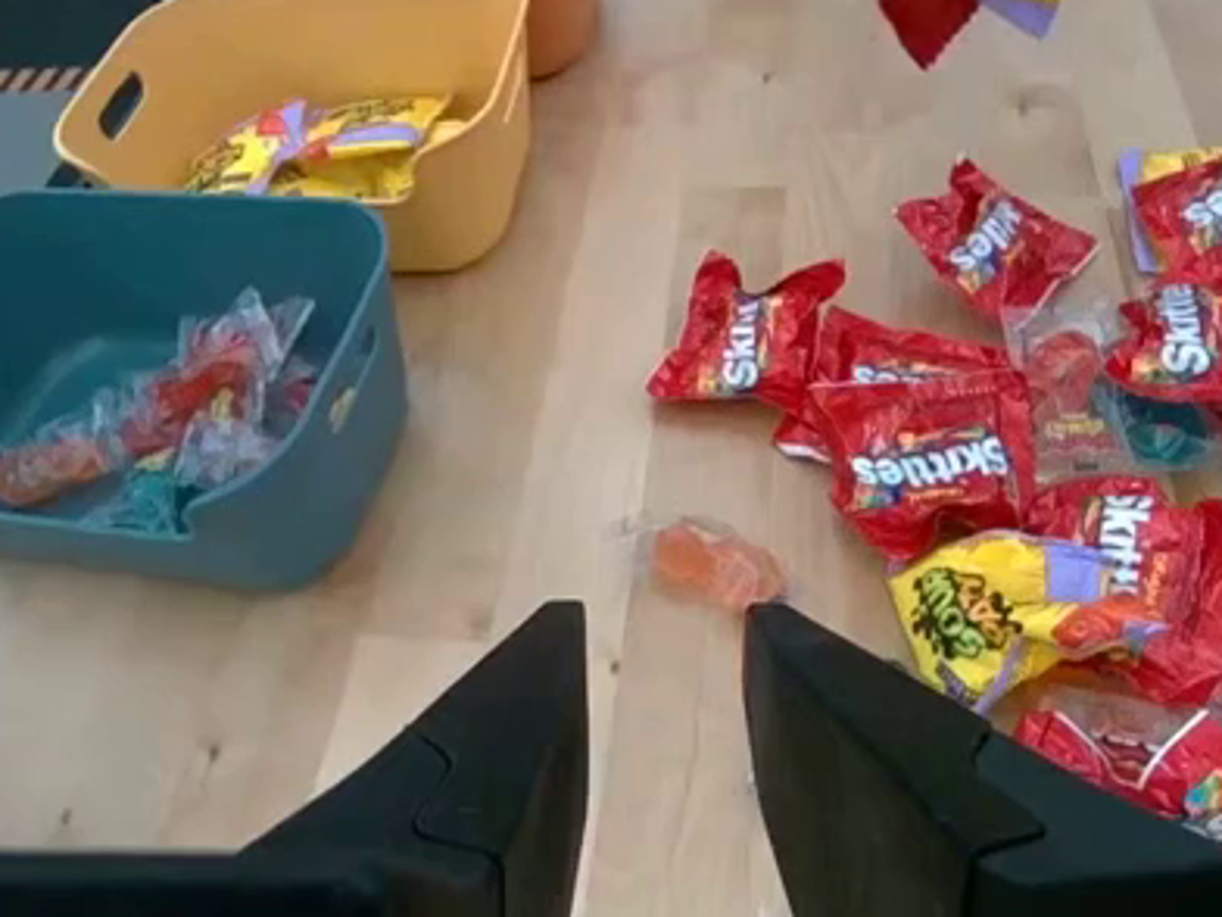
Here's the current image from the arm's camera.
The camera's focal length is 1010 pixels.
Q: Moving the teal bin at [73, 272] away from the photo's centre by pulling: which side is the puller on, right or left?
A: Left
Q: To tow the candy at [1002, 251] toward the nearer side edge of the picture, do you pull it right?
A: Yes
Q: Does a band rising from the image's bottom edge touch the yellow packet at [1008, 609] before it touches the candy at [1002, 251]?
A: Yes
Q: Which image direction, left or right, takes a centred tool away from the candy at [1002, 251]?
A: Left
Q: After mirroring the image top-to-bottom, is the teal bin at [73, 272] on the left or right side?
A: Left
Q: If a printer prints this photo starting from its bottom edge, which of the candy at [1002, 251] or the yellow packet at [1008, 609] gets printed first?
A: The yellow packet
